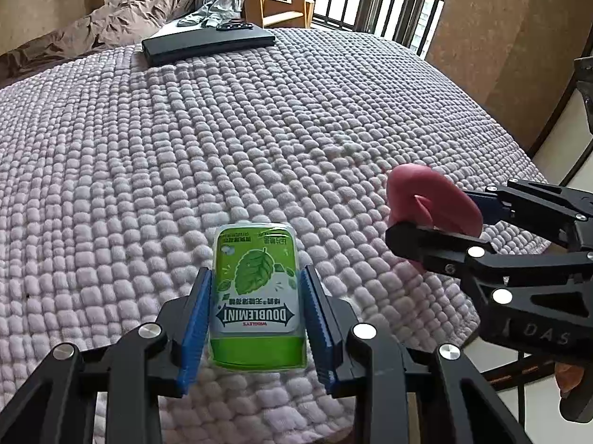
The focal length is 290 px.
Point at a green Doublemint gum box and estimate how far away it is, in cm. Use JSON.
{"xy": [254, 297], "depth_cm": 10.5}
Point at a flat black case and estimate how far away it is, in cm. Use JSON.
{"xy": [205, 44], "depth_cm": 29.5}
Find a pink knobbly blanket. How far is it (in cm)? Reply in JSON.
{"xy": [162, 164], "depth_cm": 19.3}
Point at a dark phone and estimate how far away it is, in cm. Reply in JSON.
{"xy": [234, 26], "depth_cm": 33.7}
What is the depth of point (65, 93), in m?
0.251
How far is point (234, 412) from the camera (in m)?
0.106
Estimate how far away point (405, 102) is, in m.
0.274
